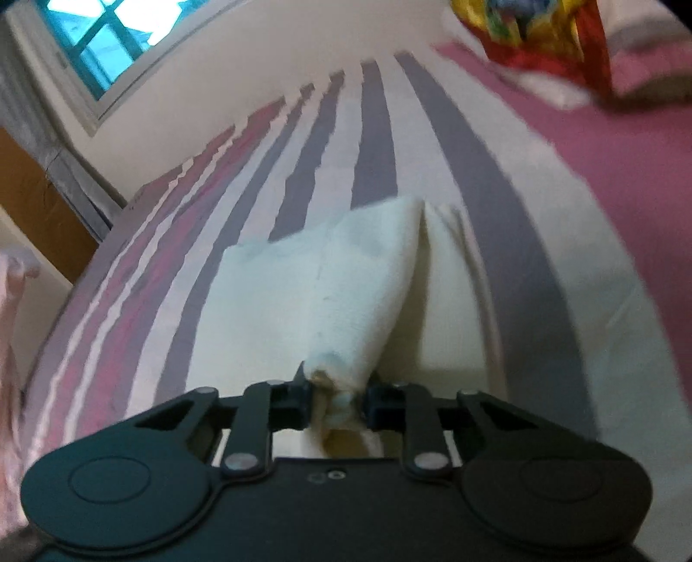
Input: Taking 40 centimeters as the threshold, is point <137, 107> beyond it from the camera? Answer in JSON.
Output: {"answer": true}
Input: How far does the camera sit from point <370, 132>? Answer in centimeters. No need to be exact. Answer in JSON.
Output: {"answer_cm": 42}
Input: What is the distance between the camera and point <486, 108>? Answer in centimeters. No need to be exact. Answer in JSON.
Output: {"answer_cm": 34}
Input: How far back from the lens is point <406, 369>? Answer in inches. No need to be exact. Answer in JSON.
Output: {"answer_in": 6}
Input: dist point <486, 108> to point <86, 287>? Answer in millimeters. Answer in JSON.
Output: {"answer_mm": 958}
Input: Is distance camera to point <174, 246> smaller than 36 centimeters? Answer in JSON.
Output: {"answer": false}
